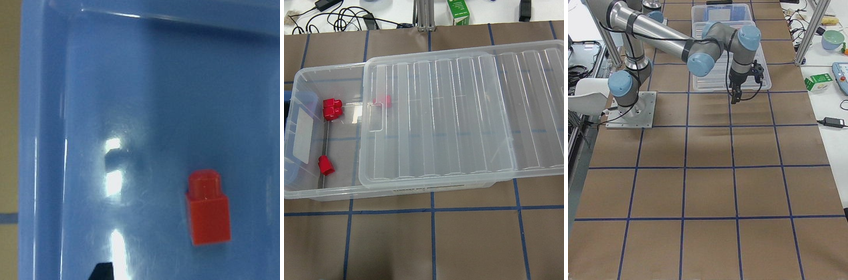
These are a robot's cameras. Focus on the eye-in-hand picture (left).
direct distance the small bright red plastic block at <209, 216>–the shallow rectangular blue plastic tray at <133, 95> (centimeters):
12.2
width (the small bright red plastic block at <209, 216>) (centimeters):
3.3
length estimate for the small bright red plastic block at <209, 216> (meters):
0.063
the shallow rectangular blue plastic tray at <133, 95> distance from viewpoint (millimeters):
269
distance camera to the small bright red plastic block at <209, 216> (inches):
10.1
